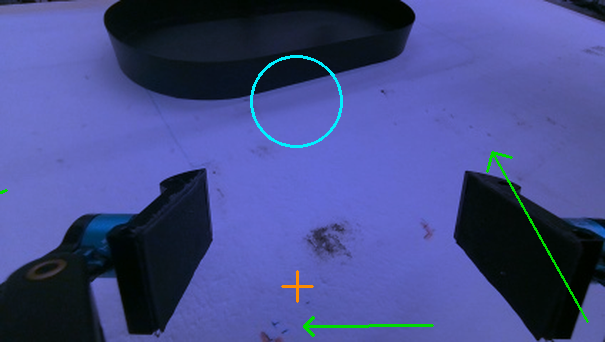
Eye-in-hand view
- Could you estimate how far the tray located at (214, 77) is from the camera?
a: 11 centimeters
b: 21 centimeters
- b: 21 centimeters
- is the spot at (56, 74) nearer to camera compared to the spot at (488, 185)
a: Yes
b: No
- b: No
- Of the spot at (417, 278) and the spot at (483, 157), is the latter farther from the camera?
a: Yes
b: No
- a: Yes
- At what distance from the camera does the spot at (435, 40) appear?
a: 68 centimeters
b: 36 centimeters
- b: 36 centimeters
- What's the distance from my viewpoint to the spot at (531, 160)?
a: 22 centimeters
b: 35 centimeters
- a: 22 centimeters
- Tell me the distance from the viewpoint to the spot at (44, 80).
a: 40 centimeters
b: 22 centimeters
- b: 22 centimeters
